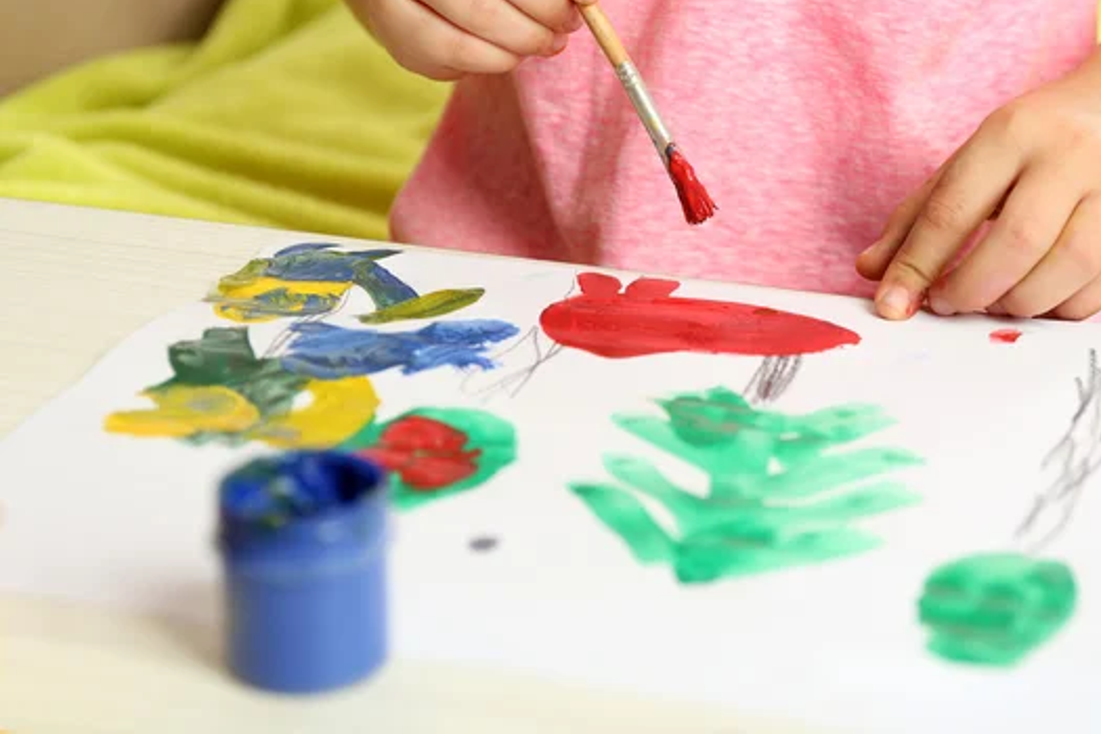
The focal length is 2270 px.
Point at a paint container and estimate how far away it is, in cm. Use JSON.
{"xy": [305, 569], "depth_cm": 45.5}
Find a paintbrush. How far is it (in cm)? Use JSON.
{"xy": [651, 120], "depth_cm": 67.0}
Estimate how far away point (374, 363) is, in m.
0.599
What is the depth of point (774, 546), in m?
0.520
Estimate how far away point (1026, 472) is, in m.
0.554
